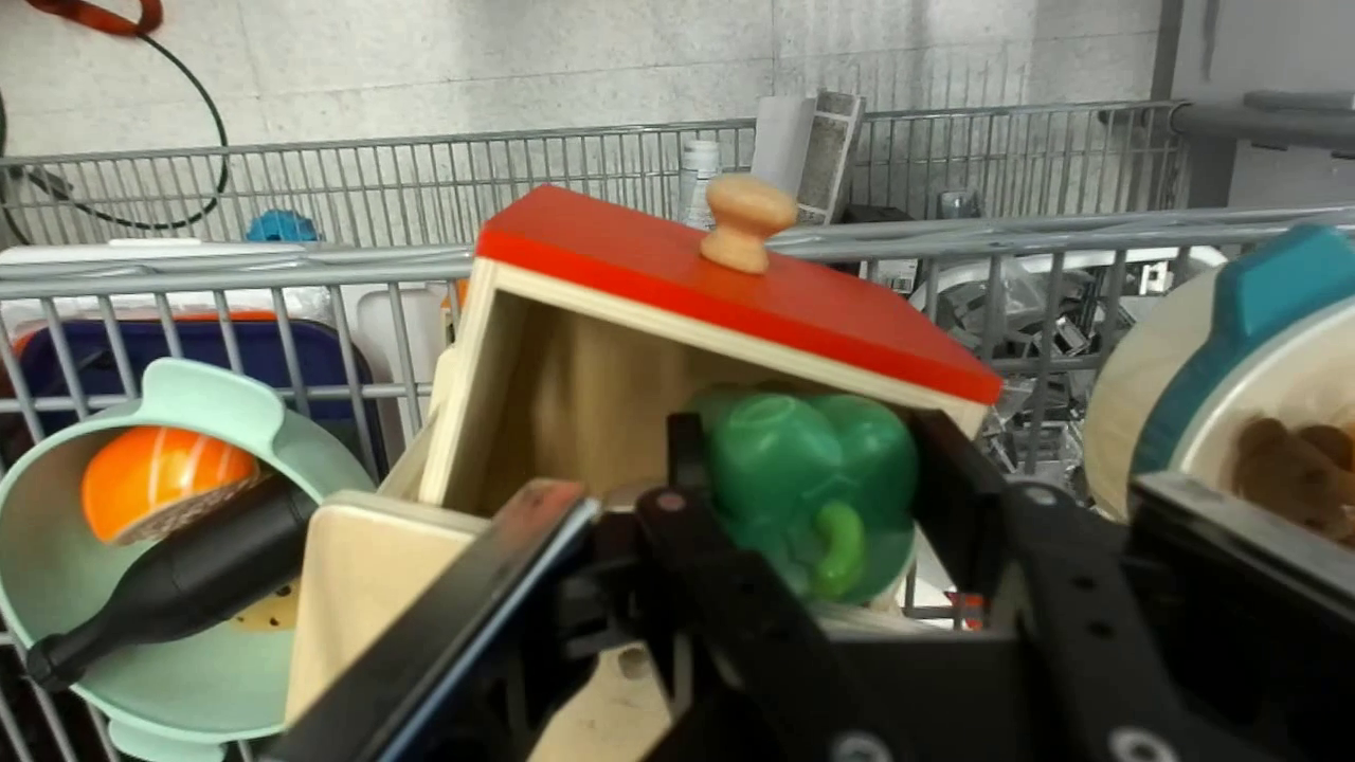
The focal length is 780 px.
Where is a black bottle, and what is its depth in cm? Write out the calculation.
Pixel: (200, 577)
Edges: (148, 550), (200, 632)
Size in pixels = √((200 − 148)² + (632 − 550)²) = 97 px
Real size ≈ 3.0 cm
Distance = focal length × real size ÷ size in pixels = 780 × 3.0 ÷ 97 = 24.1 cm
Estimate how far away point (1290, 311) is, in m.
0.197
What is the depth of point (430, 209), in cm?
89.2
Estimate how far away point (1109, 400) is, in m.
0.245
